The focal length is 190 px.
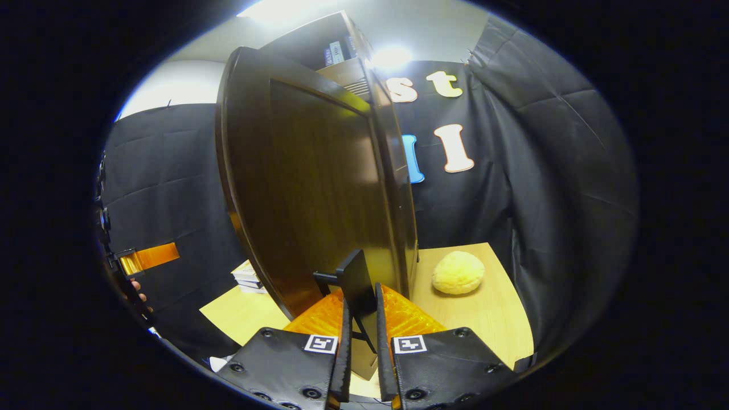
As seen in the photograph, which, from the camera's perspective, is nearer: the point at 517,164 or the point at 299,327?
the point at 299,327

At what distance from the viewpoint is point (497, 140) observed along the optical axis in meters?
0.674

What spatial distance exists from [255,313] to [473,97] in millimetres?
1551

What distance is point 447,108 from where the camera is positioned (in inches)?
30.07

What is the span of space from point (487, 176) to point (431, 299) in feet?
2.453

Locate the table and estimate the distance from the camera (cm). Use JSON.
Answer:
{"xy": [489, 313], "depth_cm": 32.2}

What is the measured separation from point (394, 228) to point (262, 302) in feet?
2.038

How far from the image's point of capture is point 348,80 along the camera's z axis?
0.850 feet

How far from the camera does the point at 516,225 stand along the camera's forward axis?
65.3 cm

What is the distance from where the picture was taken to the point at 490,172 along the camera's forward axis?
77.7cm

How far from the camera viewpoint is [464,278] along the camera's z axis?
41.4 centimetres

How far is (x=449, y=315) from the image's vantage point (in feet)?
1.237

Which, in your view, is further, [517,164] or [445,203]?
[445,203]

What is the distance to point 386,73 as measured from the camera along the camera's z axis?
0.758 meters

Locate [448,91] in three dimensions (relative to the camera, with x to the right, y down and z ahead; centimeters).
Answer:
(46.5, -75.1, 73.9)

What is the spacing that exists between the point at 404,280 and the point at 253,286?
2.081 feet

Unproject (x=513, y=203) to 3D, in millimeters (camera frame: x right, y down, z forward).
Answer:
(695, -31, 651)

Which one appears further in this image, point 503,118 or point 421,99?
point 421,99
